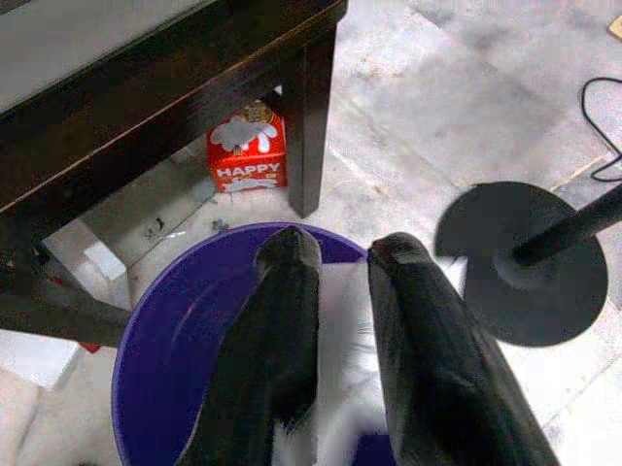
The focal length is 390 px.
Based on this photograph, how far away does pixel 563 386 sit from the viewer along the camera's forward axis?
62.5 cm

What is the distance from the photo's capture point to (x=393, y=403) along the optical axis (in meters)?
0.07

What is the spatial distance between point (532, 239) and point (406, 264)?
0.66 metres

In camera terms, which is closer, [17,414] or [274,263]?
[274,263]

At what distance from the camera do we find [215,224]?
696 mm

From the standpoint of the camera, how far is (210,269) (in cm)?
41.4

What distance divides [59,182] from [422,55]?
782mm

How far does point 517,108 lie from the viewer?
0.79m

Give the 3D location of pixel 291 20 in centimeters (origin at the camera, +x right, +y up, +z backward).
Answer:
(-1.2, 15.2, -28.1)

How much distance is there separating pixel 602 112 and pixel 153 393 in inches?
37.36

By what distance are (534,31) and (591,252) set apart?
51.2 cm

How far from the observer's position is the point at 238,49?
26.8cm

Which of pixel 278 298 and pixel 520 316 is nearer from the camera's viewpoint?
pixel 278 298

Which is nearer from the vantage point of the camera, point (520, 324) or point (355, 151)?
point (520, 324)

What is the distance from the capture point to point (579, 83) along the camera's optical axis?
0.82 meters

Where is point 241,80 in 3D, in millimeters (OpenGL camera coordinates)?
(-49, 111, -285)

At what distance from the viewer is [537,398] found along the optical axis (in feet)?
2.03

